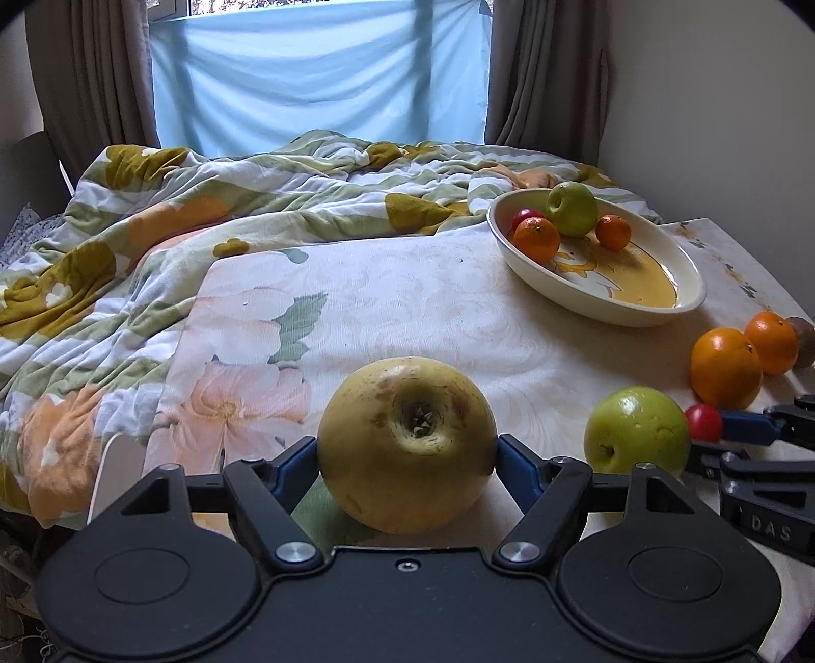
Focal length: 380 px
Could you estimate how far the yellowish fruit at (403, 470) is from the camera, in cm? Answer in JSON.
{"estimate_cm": 11.2}
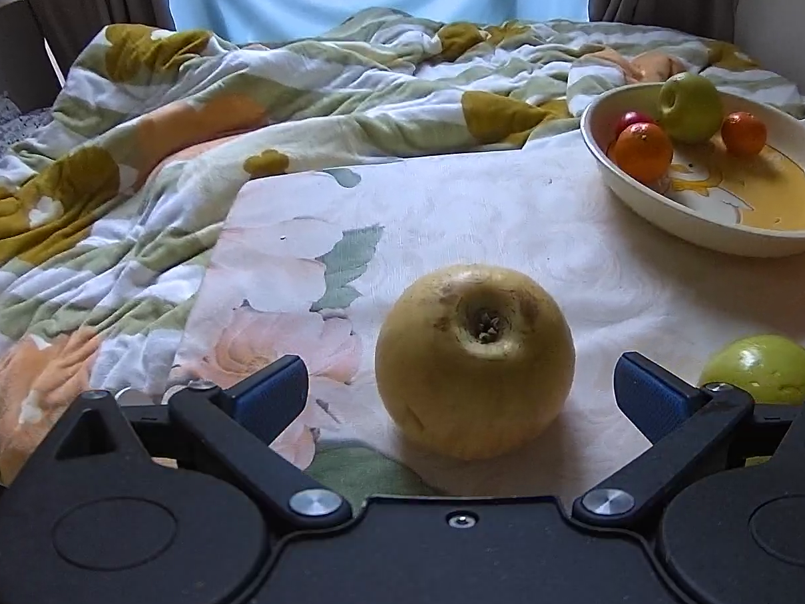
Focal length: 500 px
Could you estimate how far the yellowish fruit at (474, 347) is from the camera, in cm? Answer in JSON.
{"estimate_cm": 14.6}
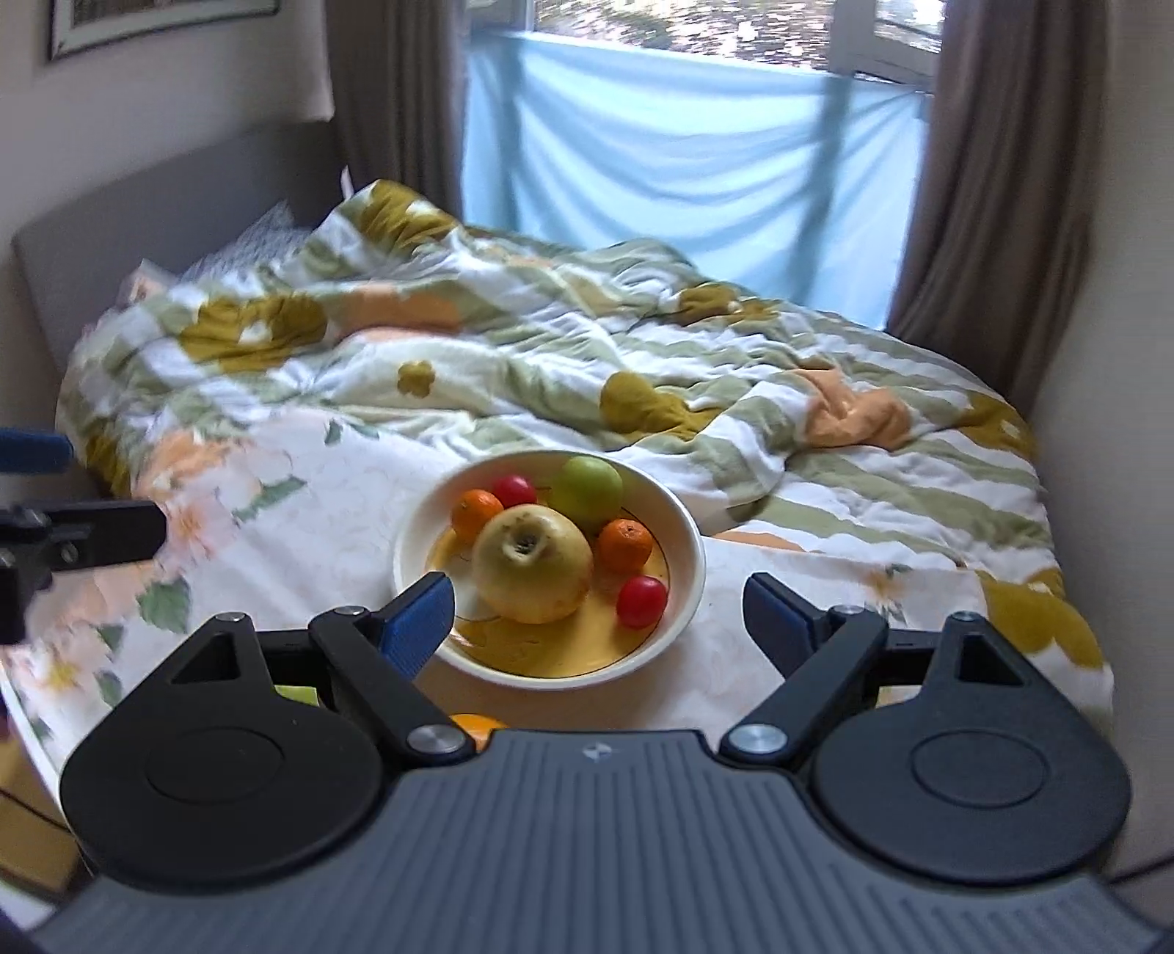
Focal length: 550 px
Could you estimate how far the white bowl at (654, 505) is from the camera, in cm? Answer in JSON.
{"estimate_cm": 37.8}
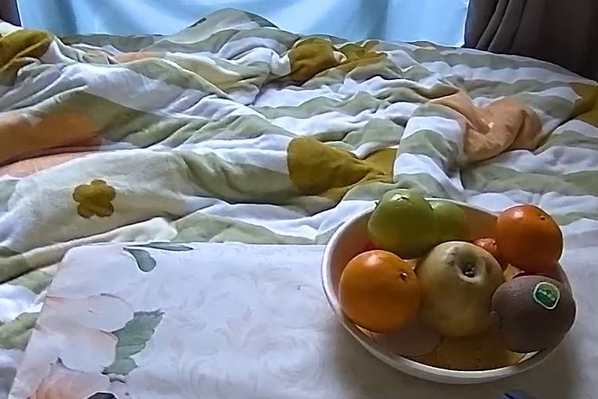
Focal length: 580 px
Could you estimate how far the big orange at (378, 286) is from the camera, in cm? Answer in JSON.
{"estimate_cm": 37.3}
